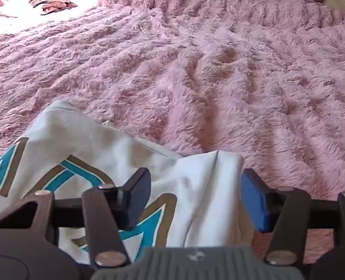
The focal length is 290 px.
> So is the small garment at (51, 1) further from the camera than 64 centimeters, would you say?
Yes
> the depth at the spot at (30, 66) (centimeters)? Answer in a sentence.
The camera sees the spot at (30, 66) at a depth of 55.1 centimeters.
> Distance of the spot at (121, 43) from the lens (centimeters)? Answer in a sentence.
From the lens, the spot at (121, 43) is about 75.8 centimeters away.
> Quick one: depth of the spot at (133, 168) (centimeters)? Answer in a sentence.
From the viewpoint of this photo, the spot at (133, 168) is 28.5 centimeters away.
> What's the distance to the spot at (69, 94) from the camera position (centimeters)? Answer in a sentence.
Relative to the camera, the spot at (69, 94) sits at a depth of 45.2 centimeters.
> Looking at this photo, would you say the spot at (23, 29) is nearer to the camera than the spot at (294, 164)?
No
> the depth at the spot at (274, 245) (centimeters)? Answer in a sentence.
The camera's distance to the spot at (274, 245) comes out to 6.4 centimeters.
